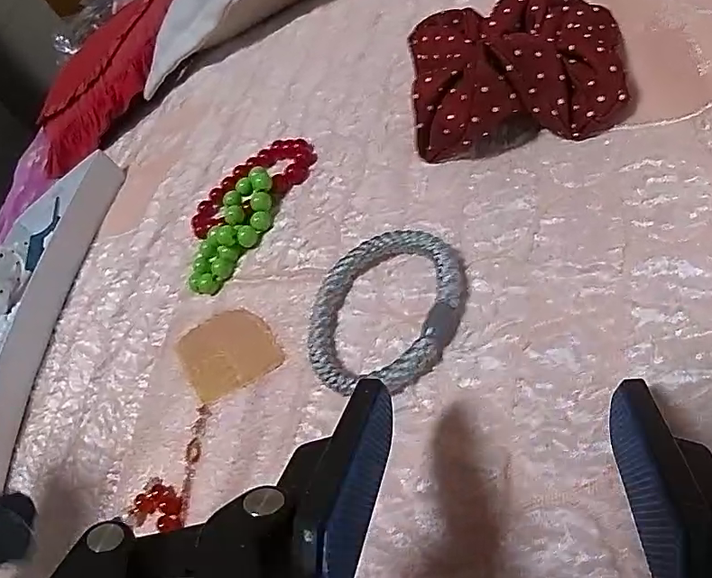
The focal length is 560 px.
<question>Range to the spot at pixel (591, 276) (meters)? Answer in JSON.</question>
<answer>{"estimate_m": 0.141}</answer>
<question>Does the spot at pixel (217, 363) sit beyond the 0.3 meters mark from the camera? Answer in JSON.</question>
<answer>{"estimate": false}</answer>
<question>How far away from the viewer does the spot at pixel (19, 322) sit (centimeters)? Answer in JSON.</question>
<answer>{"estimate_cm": 33.8}</answer>
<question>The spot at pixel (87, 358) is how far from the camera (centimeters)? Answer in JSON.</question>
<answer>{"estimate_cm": 30.1}</answer>
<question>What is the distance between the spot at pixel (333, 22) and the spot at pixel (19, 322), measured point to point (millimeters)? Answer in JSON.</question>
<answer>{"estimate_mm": 305}</answer>
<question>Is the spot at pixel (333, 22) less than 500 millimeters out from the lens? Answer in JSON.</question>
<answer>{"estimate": true}</answer>
